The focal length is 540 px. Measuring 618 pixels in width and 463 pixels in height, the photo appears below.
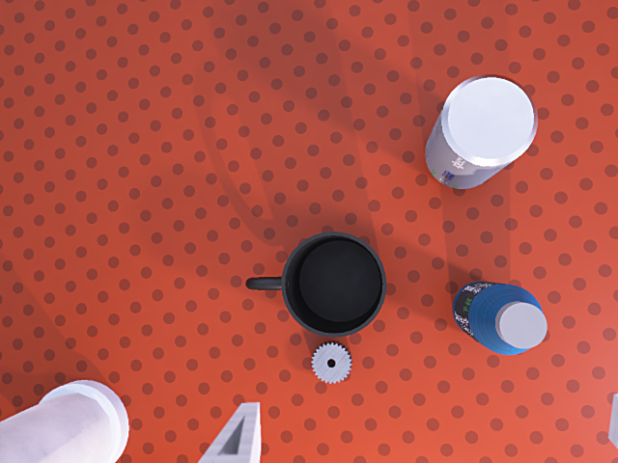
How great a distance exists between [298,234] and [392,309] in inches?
4.37

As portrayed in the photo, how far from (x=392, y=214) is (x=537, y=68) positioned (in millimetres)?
188

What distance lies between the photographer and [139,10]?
54.1cm

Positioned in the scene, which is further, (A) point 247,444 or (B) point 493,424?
(B) point 493,424

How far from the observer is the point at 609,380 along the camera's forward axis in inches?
18.47

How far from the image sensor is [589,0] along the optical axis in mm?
492

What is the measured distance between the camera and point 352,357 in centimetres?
49.5

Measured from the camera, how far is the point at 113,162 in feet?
1.750

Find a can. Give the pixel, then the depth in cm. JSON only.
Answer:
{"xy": [481, 130], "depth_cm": 37.5}

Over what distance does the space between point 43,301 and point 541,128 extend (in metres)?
0.503

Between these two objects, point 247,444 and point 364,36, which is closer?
point 247,444

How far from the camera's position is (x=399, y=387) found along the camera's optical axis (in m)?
0.489

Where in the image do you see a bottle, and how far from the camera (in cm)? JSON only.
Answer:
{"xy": [499, 316], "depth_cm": 35.8}

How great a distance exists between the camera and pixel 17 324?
53.4 centimetres

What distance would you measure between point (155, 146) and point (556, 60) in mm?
386

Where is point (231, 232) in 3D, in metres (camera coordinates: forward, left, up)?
(0.515, 0.075, -0.001)

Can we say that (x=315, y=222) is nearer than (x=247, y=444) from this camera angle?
No

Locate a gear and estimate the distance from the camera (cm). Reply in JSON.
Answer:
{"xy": [329, 368], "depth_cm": 47.9}

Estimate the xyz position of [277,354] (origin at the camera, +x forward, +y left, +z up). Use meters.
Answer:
(0.503, 0.029, -0.115)

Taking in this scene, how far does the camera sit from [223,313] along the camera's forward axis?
20.13 inches

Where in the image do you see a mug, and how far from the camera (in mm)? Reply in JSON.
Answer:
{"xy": [330, 284], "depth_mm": 498}
